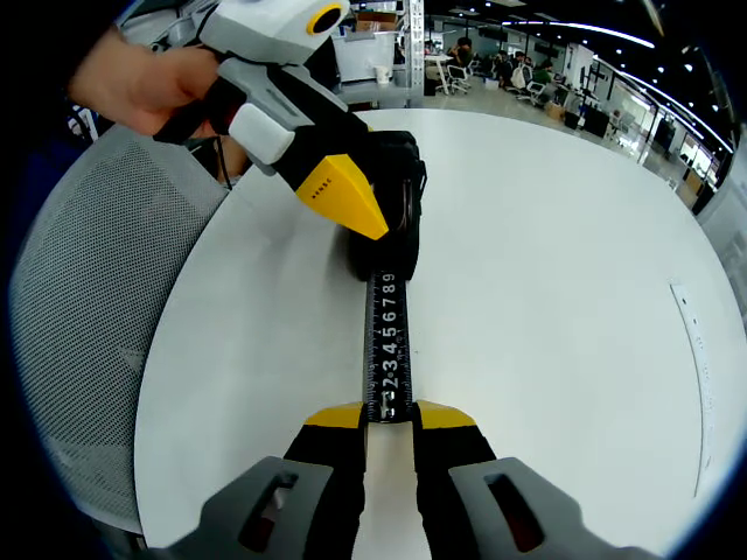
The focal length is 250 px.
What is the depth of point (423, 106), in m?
0.75
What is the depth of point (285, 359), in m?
0.14
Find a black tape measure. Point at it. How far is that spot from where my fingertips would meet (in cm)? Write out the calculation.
Where the fingertips would meet: at (389, 399), depth: about 12.5 cm
Black tape measure: at (388, 338), depth: about 12.9 cm
Ahead = object depth - fingertip depth = 12.9 - 12.5 = 0.4 cm
Right of the fingertips: about -0.1 cm
Down from the fingertips: about -3.4 cm
Total distance = sqrt(ahead^2 + right^2 + down^2) = sqrt(0.4^2 + (-0.1)^2 + (-3.4)^2) = 3.4 cm
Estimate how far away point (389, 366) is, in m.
0.12
